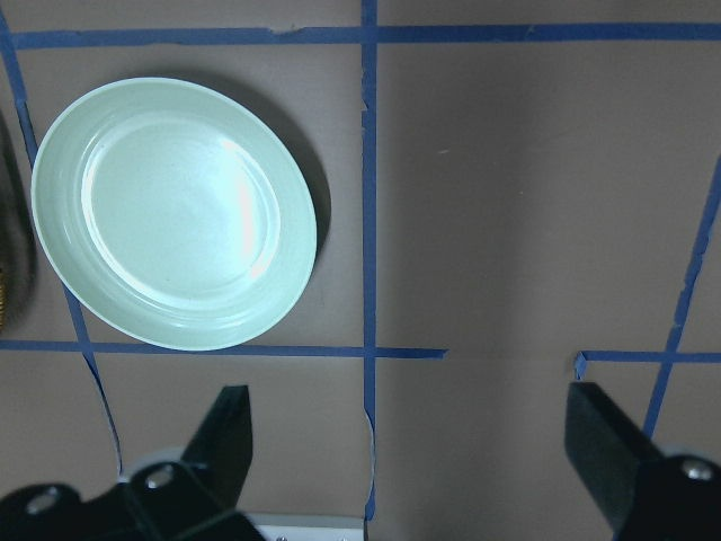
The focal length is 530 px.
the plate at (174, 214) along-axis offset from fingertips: 22.7 cm
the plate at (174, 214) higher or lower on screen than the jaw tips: Higher
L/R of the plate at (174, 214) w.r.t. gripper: Left
